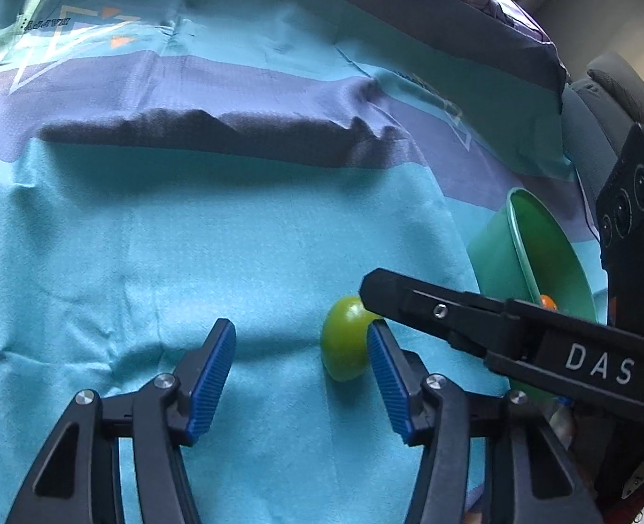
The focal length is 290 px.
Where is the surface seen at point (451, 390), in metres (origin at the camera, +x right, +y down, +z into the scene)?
(0.039, 0.038, 0.074)

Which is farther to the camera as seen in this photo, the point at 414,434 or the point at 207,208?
the point at 207,208

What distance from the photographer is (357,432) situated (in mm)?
142

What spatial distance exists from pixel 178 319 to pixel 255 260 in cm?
5.7

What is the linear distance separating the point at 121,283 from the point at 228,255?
6.4 centimetres

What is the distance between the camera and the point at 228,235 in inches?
6.42

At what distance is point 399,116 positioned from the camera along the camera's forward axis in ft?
1.044

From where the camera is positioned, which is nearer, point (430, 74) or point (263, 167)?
point (263, 167)

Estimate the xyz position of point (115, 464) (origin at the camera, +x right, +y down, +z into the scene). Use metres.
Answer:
(-0.059, 0.061, 0.052)

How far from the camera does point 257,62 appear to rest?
0.252m

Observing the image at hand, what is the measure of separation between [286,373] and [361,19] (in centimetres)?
54.2

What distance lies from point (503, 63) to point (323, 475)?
2.484 ft

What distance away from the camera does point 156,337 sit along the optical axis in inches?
4.60

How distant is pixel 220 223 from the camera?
164 millimetres

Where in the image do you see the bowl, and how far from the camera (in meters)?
(502, 256), 0.176 meters

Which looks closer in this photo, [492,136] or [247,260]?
[247,260]

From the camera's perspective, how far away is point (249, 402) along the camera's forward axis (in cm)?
12.7

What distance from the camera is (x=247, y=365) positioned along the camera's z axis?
0.136 m
